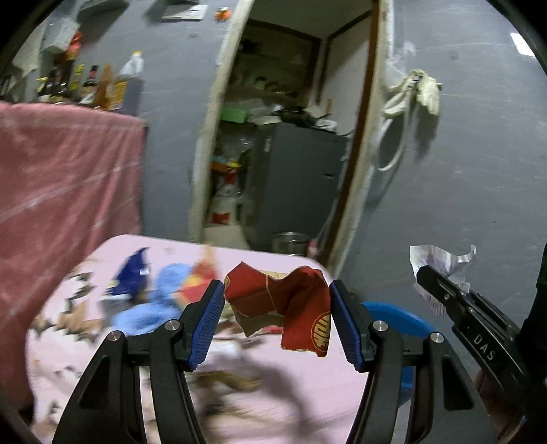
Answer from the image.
What distance separates the paper at (441,260) from the dark blue wrapper at (133,273), in centimetres?
=> 34.2cm
Quick sanity check: the paper at (441,260) more than 27cm out from the camera? Answer yes or no.
=> no
Find the depth of point (314,75). Use centimetres.
=> 166.3cm
